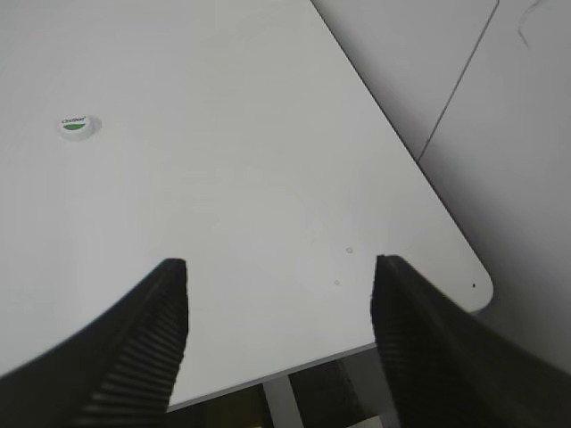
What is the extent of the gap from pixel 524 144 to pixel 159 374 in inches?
13.04

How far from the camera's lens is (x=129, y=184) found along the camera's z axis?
1.390 feet

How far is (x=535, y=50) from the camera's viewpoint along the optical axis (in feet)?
1.014

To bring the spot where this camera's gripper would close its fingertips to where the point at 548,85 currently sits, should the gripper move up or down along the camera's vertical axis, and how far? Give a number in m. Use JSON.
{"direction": "up", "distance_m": 0.103}

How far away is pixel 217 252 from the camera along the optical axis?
389mm

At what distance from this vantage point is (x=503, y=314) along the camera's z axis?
16.19 inches

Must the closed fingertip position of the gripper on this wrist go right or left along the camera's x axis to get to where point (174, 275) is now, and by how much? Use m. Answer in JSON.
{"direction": "left", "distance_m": 0.026}

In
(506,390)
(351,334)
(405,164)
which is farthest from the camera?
(405,164)

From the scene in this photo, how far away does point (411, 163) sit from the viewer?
468 millimetres

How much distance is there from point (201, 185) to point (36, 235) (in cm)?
14.8

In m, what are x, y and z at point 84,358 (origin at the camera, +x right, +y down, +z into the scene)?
(-0.034, 0.027, 0.073)

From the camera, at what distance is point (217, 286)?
0.369 meters

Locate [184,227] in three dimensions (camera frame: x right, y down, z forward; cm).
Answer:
(-9.5, 2.8, 40.1)

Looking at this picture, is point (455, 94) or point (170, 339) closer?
point (170, 339)

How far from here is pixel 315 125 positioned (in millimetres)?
490

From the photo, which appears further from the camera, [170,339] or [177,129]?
[177,129]

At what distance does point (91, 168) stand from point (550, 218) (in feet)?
1.322

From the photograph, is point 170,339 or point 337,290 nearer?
point 170,339

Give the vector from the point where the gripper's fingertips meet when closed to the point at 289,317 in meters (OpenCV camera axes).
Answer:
(0.002, 0.073, 0.236)

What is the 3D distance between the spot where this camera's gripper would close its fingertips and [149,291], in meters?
0.038

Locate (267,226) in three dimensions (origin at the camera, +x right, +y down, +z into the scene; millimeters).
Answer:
(-19, 28, 410)

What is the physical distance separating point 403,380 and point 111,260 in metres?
0.330

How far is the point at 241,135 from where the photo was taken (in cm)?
47.4

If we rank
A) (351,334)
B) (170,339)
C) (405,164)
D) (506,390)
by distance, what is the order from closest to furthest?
(506,390) → (170,339) → (351,334) → (405,164)

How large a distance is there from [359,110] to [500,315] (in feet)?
0.852

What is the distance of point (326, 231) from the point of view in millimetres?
410

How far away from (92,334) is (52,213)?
1.182ft
